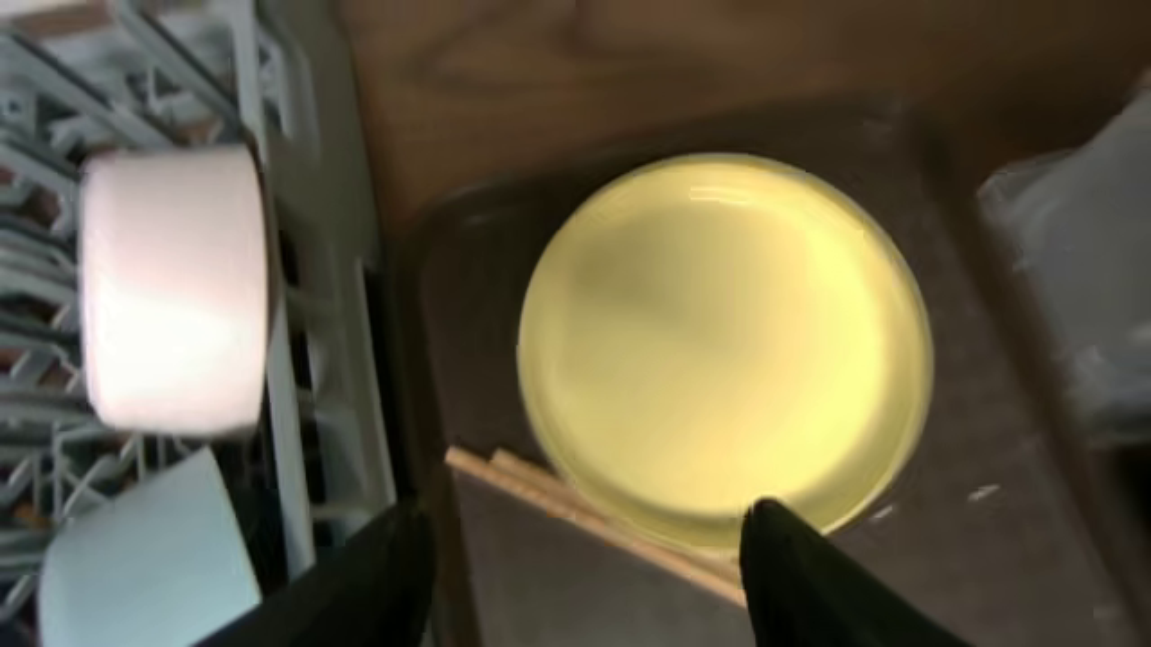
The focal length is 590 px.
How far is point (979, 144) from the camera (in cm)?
30.8
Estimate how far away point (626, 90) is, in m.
0.327
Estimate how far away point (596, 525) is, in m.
0.269
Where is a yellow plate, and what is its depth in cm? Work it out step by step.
Pixel: (725, 338)
Endpoints: (522, 390), (922, 311)
Size in pixels = √((922 − 522)² + (390 − 311)²) = 408 px
Actual size ≈ 18.7 cm
Depth = focal length × actual size / size in pixels = 590 × 18.7 / 408 = 27.0 cm
